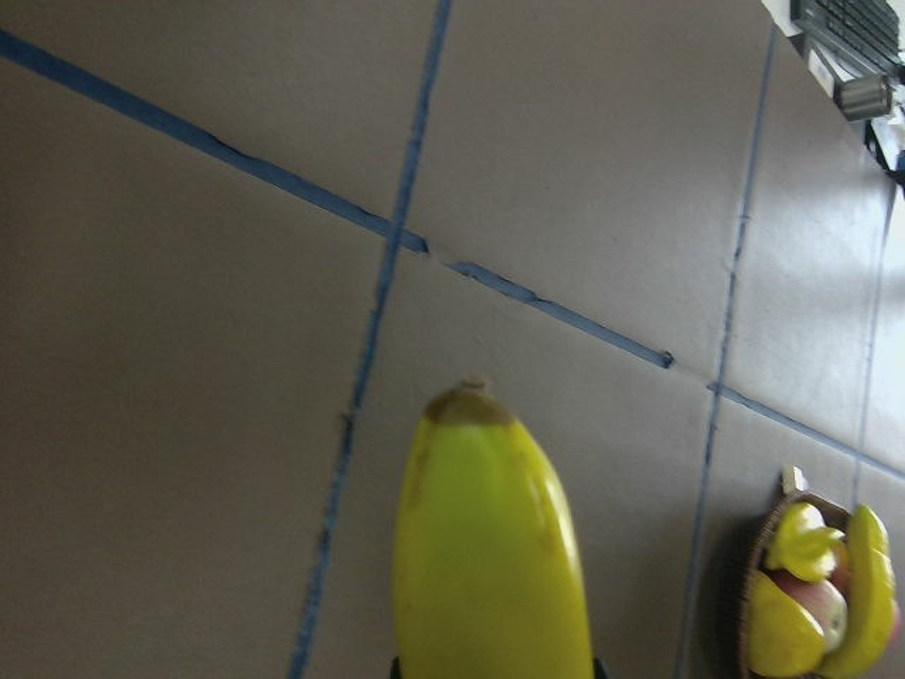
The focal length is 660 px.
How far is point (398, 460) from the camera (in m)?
0.390
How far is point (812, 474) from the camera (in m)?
0.785
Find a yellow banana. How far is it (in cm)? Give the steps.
Pixel: (488, 587)
Opposite edges: (396, 531), (571, 531)
Apparent size = 571 - 396 = 175 px
Real size ≈ 3.7 cm
Distance = focal length × real size / apparent size = 660 × 3.7 / 175 = 14.0 cm
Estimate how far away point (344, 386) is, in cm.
36.5
